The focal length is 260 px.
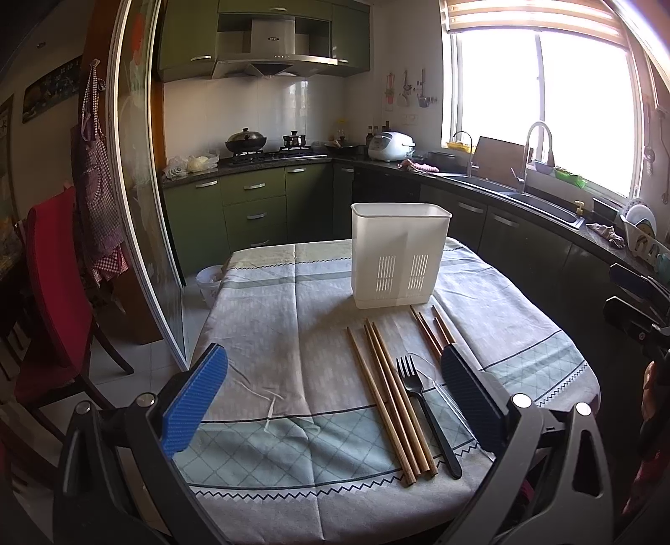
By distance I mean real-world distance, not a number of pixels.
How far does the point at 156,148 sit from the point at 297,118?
126.5 cm

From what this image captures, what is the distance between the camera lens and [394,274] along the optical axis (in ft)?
1.24

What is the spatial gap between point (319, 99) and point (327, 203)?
1095 millimetres

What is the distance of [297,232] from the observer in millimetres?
1997

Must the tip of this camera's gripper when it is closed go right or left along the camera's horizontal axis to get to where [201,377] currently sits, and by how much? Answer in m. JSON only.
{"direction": "left", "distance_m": 0.051}

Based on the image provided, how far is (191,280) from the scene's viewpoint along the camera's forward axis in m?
1.73

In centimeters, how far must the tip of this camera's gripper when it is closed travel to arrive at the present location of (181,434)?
8.6

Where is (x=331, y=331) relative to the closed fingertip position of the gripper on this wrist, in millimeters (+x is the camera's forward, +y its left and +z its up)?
(237, 2, -46)

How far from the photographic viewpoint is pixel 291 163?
5.559ft

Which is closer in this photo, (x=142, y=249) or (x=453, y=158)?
(x=142, y=249)

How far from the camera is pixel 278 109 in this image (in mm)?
1911

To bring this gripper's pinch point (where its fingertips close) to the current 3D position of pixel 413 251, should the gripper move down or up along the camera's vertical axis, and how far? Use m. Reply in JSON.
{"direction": "up", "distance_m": 0.068}

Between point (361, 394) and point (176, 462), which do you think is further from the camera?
point (361, 394)

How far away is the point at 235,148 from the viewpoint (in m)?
1.64

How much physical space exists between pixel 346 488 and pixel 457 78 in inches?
85.66

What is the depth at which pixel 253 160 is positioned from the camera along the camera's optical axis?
1.68 metres

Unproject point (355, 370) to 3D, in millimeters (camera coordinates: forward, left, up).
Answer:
(305, -28, -119)

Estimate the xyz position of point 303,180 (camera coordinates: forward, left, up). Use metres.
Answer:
(1.804, 0.218, 0.692)

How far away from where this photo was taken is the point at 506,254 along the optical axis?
88.6cm

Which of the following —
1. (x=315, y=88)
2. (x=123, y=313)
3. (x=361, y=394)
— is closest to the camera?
(x=361, y=394)

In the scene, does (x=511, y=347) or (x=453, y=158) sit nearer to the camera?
(x=511, y=347)

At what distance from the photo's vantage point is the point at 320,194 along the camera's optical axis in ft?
6.34

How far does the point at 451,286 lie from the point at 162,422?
19.37 inches

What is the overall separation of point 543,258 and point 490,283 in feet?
1.75

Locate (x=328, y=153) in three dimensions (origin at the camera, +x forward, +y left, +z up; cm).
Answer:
(196.5, 4.0, 100.5)

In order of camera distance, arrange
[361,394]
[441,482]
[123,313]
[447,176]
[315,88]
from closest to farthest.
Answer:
1. [441,482]
2. [361,394]
3. [447,176]
4. [123,313]
5. [315,88]

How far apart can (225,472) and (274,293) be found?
1.018 feet
